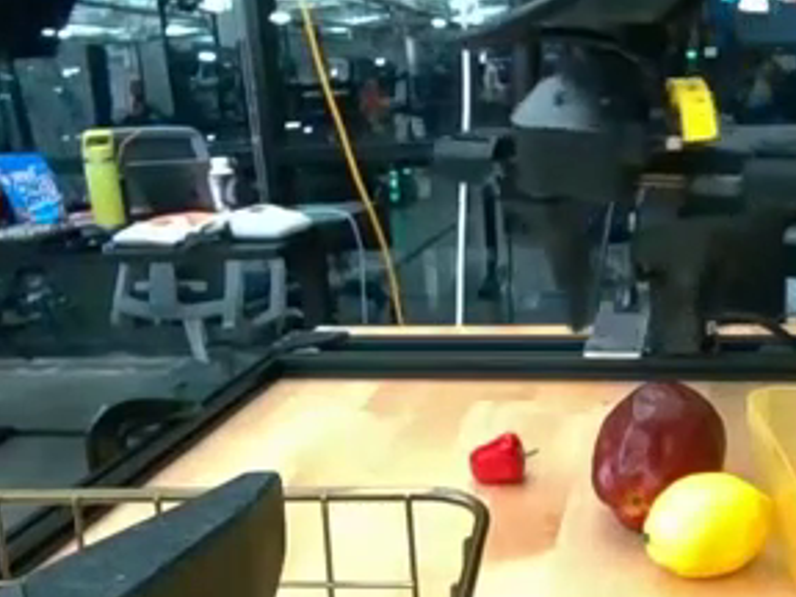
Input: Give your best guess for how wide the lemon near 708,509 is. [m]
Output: Something like 0.061 metres.
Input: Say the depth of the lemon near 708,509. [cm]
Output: It's about 44.9 centimetres away.
